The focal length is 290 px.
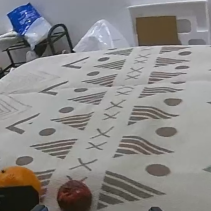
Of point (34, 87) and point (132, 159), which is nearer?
point (132, 159)

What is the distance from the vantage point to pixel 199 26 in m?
1.529

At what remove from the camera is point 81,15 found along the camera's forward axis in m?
1.815

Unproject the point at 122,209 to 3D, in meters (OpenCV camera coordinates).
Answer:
(0.012, 0.073, 0.193)

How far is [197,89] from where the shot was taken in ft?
0.986

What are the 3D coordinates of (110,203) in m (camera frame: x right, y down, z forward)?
(0.004, 0.071, 0.200)

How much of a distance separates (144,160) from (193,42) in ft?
4.927

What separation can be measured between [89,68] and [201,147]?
248 mm

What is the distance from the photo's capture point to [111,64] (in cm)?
42.3

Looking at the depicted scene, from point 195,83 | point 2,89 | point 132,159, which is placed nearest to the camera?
point 132,159

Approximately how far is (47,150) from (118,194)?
97 millimetres

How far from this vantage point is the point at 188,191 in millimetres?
191

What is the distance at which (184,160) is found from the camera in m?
0.217

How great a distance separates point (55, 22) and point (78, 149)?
70.67 inches

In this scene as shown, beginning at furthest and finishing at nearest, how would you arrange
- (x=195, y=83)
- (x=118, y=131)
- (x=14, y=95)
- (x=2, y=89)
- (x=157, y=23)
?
(x=157, y=23) → (x=2, y=89) → (x=14, y=95) → (x=195, y=83) → (x=118, y=131)

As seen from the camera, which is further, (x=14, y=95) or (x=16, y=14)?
(x=16, y=14)

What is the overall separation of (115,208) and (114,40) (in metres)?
1.482

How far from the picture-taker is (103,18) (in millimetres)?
1767

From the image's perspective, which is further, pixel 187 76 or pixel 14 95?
pixel 14 95

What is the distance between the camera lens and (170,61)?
0.386 metres

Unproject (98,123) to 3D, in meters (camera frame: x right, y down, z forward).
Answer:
(-0.008, 0.018, 0.293)

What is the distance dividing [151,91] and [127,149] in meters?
0.100

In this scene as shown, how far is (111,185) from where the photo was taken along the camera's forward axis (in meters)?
0.210
